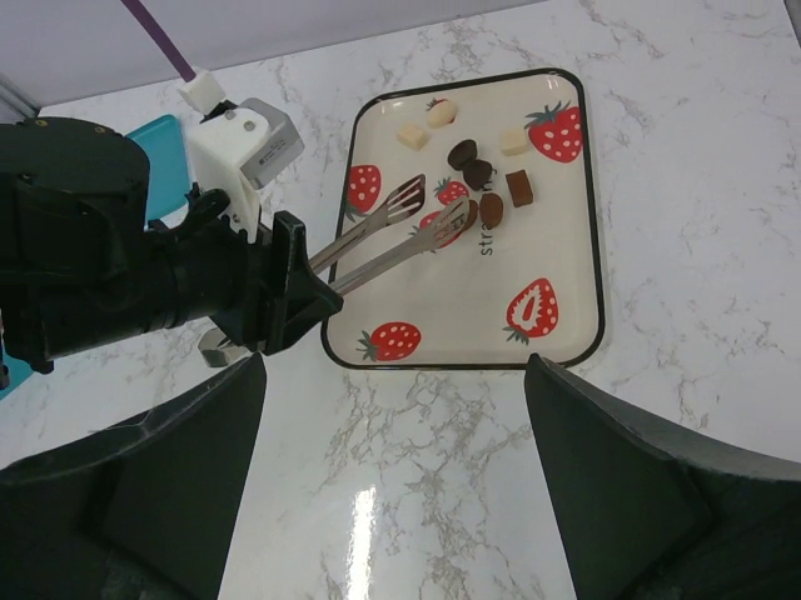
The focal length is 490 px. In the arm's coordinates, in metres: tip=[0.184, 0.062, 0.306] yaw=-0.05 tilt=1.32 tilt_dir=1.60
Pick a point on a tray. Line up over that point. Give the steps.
Tray: at (510, 293)
Spot straight below the gripper: (498, 472)
Error right in the image ~ 0.025 m
Error up in the image ~ 0.161 m
Image right, in the arm's axes = (cos(yaw), sin(yaw)) = (cos(-0.05), sin(-0.05)) = (0.999, -0.050)
Image up, in the arm's axes = (-sin(yaw), cos(yaw)) = (0.050, 0.999)
Move = error right * image right + error up * image up = 0.025 * (0.999, -0.050) + 0.161 * (0.050, 0.999) = (0.033, 0.160) m
Goal = tip + move = (0.184, 0.062) + (0.033, 0.160) = (0.217, 0.222) m
Length of the move = sqrt(0.033**2 + 0.160**2) = 0.163 m
Lined up before the move (within 0.02 m)? 0.163 >= 0.02, so no
